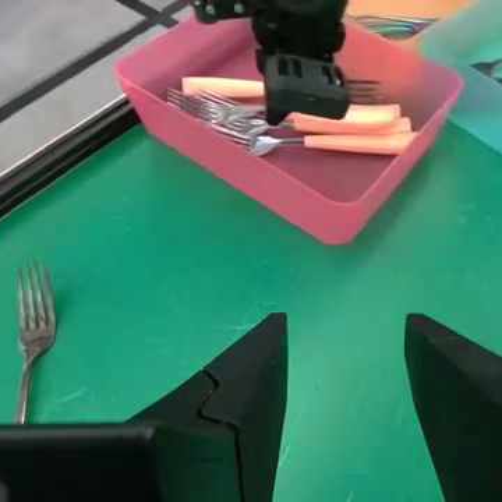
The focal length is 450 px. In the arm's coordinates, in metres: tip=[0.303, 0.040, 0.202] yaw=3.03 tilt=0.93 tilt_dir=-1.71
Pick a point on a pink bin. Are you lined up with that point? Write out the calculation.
Pink bin: at (331, 176)
Going straight down, the gripper lands at: (310, 467)
Offset right in the image: about 0.019 m
Offset up in the image: about 0.243 m
Image right, in the arm's axes = (cos(yaw), sin(yaw)) = (cos(3.03), sin(3.03)) = (-0.994, 0.111)
Image up, in the arm's axes = (-sin(yaw), cos(yaw)) = (-0.111, -0.994)
Move = offset right * image right + offset up * image up = 0.019 * (-0.994, 0.111) + 0.243 * (-0.111, -0.994) = (-0.046, -0.239) m
New position = tip + move = (0.303, 0.040) + (-0.046, -0.239) = (0.257, -0.199) m
Length of the move = sqrt((-0.046)^2 + (-0.239)^2) = 0.243 m
Lined up (within 0.02 m)? 0.243 >= 0.02, so no
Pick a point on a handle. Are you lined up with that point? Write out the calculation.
Handle: at (389, 144)
Going straight down, the gripper lands at: (310, 467)
Offset right in the image: about 0.073 m
Offset up in the image: about 0.271 m
Image right, in the arm's axes = (cos(yaw), sin(yaw)) = (cos(3.03), sin(3.03)) = (-0.994, 0.111)
Image up, in the arm's axes = (-sin(yaw), cos(yaw)) = (-0.111, -0.994)
Move = offset right * image right + offset up * image up = 0.073 * (-0.994, 0.111) + 0.271 * (-0.111, -0.994) = (-0.103, -0.261) m
New position = tip + move = (0.303, 0.040) + (-0.103, -0.261) = (0.200, -0.221) m
Length of the move = sqrt((-0.103)^2 + (-0.261)^2) = 0.281 m
Lined up (within 0.02 m)? 0.281 >= 0.02, so no
